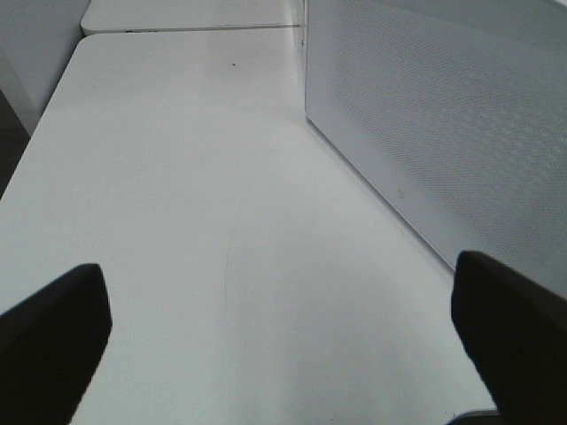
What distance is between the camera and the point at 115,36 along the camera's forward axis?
694 mm

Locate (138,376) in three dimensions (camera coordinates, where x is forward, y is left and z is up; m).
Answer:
(0.349, 0.113, -0.145)

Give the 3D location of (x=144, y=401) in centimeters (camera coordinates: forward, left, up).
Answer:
(33.7, 10.4, -15.9)

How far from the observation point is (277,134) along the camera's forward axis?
0.54 metres

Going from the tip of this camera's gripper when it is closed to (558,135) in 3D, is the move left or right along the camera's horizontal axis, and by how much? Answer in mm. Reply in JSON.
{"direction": "right", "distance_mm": 160}

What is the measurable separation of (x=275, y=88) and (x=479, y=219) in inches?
13.47

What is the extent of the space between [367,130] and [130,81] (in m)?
0.36

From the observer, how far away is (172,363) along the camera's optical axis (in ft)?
1.17

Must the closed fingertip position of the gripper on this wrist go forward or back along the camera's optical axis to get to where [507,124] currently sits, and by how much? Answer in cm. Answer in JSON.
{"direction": "forward", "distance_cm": 16.5}

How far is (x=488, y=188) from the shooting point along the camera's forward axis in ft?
1.05

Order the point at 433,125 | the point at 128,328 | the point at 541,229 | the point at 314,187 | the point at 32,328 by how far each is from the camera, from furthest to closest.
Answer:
1. the point at 314,187
2. the point at 128,328
3. the point at 433,125
4. the point at 541,229
5. the point at 32,328

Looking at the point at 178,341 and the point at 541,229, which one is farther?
the point at 178,341

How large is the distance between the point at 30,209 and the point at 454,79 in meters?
0.43

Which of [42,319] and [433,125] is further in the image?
[433,125]

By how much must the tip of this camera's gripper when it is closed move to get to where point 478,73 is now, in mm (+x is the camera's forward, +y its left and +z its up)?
(169, -129, 110)

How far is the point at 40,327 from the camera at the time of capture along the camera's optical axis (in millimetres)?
90

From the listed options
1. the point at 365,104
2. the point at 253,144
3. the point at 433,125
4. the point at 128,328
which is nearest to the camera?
the point at 433,125

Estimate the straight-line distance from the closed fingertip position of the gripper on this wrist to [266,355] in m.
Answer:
0.26

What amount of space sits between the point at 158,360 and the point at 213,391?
0.05 m

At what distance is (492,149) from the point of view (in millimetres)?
304

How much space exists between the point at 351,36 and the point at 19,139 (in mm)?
474

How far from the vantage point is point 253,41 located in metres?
0.68

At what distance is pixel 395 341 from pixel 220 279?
0.16 m

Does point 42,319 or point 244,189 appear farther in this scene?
point 244,189

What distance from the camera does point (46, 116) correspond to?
567 mm

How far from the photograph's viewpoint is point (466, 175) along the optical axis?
33.6 centimetres

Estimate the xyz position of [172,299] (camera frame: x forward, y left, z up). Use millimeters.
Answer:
(392, 98, -95)
